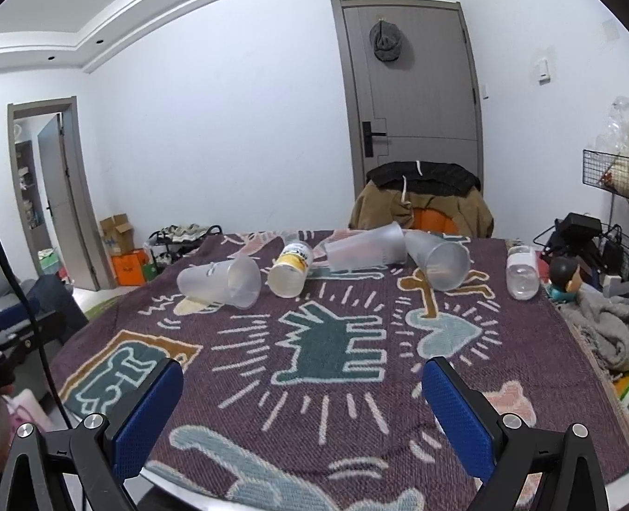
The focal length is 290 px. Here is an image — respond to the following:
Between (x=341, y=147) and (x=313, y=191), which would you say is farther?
(x=313, y=191)

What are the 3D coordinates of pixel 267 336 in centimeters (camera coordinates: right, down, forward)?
(-6.6, 11.4, 39.0)

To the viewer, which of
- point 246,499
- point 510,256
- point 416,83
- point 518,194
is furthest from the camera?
point 416,83

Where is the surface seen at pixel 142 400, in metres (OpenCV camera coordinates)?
(-0.054, 0.045, 0.070)

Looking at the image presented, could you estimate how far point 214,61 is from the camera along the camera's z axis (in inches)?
65.49

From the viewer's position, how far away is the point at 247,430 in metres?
0.238

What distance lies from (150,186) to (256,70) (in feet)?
4.316

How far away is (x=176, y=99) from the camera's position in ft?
5.944

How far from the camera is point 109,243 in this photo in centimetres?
229.9

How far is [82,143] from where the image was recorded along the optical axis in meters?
2.069

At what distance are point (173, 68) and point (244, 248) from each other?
2.003m

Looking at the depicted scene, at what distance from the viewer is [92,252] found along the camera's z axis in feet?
7.601

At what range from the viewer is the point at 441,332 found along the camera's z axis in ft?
1.165

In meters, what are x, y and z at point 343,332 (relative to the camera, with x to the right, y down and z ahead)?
(0.041, 0.106, 0.383)

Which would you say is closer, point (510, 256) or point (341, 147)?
point (510, 256)

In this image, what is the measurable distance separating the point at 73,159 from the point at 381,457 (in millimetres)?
3202

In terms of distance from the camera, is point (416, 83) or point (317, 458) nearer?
point (317, 458)

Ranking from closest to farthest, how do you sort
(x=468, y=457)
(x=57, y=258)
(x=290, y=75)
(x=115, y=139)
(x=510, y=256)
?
(x=468, y=457) → (x=510, y=256) → (x=290, y=75) → (x=115, y=139) → (x=57, y=258)

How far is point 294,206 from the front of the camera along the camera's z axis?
1.996 m

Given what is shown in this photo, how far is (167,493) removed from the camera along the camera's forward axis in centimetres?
16.4

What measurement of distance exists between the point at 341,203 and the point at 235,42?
4.751 ft

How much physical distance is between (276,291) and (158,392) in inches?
16.18

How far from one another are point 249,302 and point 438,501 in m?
0.402
